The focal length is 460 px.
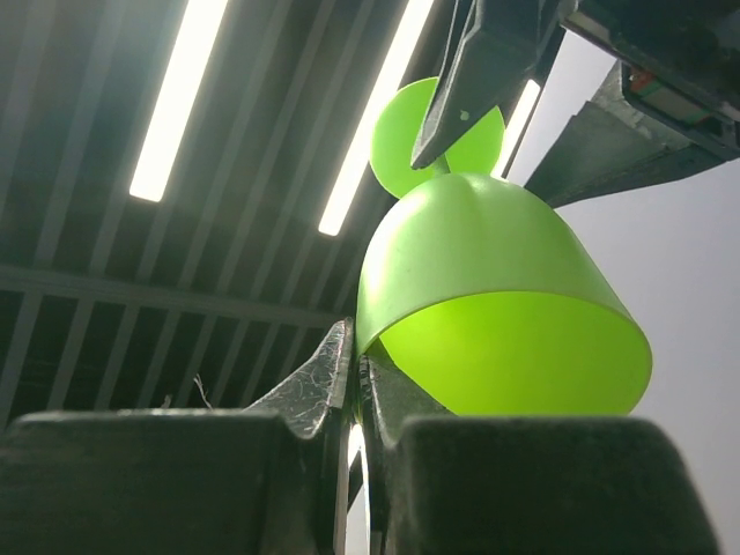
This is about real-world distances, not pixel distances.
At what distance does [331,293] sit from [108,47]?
1.282m

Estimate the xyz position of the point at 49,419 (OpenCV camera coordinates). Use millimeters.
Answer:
(-24, 11, 34)

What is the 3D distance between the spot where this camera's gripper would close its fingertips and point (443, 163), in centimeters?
11.1

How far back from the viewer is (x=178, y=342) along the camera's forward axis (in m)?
1.844

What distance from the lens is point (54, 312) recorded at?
4.985 ft

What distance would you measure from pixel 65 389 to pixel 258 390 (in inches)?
32.15

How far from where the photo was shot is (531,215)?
0.127 meters

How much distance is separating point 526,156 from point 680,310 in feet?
1.146

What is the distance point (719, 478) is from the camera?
508 millimetres

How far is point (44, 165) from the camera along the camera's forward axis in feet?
4.448

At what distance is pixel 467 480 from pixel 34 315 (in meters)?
1.794

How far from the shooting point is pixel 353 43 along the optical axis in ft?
5.739

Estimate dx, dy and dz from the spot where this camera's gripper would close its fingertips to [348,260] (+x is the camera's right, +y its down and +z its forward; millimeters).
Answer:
(-59, -113, 2003)

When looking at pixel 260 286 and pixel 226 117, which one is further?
pixel 260 286

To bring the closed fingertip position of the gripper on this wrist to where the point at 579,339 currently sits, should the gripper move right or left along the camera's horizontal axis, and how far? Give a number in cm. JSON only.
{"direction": "right", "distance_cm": 7.2}

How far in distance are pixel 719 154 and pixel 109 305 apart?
1.798 metres

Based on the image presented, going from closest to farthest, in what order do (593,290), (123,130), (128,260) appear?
1. (593,290)
2. (123,130)
3. (128,260)

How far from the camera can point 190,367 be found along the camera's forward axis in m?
1.883

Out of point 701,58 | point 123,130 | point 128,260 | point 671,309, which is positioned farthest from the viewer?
point 128,260

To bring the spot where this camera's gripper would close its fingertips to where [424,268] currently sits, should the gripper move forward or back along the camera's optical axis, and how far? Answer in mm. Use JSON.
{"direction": "back", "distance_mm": 32}

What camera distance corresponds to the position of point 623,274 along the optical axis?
0.610 meters

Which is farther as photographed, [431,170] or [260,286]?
[260,286]

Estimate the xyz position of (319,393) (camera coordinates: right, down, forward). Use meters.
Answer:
(-0.008, 0.022, 0.089)

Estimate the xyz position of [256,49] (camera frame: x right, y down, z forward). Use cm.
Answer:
(-37.0, -81.2, 157.8)

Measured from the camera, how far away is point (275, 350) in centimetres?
213.5

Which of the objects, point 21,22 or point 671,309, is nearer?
point 671,309

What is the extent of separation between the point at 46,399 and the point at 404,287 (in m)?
1.940
